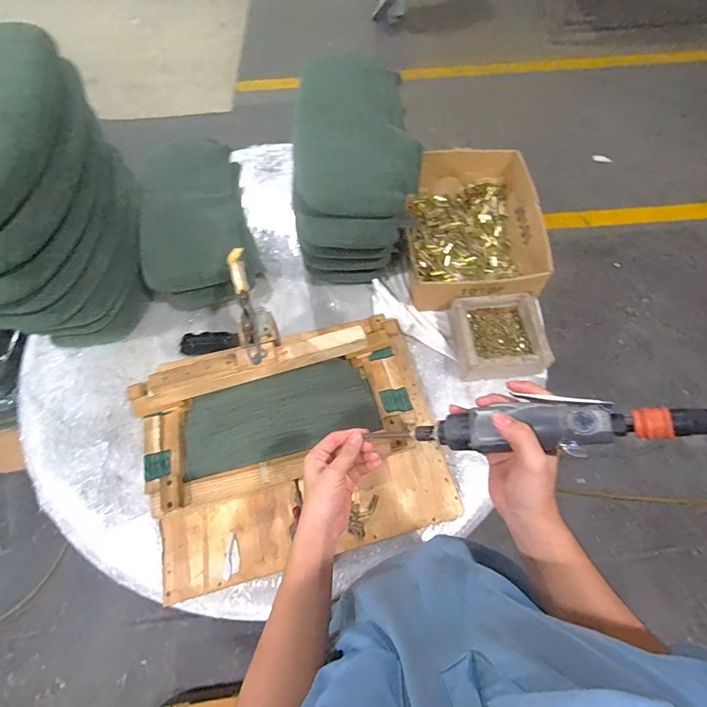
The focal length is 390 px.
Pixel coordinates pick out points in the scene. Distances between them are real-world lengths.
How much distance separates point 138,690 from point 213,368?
1345 mm

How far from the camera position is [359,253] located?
80.2 centimetres

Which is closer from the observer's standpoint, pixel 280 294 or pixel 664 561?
pixel 280 294

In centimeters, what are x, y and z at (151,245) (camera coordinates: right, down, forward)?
(-45.0, -24.0, 86.7)

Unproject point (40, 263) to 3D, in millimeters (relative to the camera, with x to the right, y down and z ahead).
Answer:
(-516, -148, 642)

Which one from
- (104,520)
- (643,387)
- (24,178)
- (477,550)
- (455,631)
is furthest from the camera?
(643,387)

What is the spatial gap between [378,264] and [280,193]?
16.58 inches

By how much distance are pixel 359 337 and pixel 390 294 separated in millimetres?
216

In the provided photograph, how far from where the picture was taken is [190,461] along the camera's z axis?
0.70 m

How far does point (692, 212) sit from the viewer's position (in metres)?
1.91

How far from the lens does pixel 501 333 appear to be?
33.11 inches

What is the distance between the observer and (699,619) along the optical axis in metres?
1.28

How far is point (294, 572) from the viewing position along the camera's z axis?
0.45 metres

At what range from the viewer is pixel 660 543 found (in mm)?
1337

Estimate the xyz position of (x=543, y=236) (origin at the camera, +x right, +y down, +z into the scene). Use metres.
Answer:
(0.406, -0.252, 0.833)

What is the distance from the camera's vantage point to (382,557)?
2.287ft

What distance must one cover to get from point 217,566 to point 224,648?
38.85 inches

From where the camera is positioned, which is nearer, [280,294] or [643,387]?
[280,294]

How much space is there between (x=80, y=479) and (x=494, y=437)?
2.571 ft

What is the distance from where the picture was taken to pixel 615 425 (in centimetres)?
35.8

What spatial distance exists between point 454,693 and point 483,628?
2.44 inches

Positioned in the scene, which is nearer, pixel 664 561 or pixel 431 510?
pixel 431 510

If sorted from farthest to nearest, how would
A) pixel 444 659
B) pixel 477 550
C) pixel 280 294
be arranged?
pixel 280 294 > pixel 477 550 > pixel 444 659
